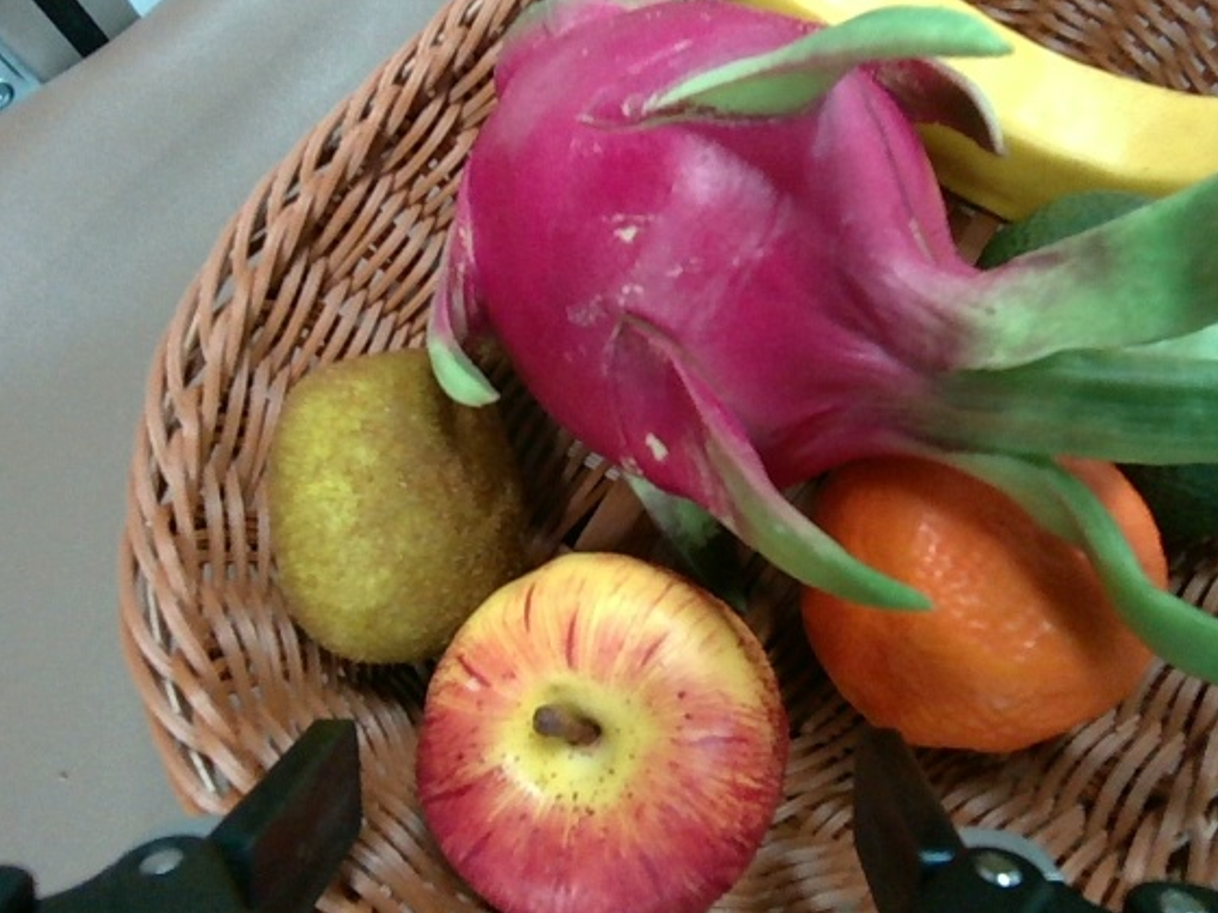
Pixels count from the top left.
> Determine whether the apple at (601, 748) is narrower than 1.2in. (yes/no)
no
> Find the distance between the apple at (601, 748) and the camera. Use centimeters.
15.0cm
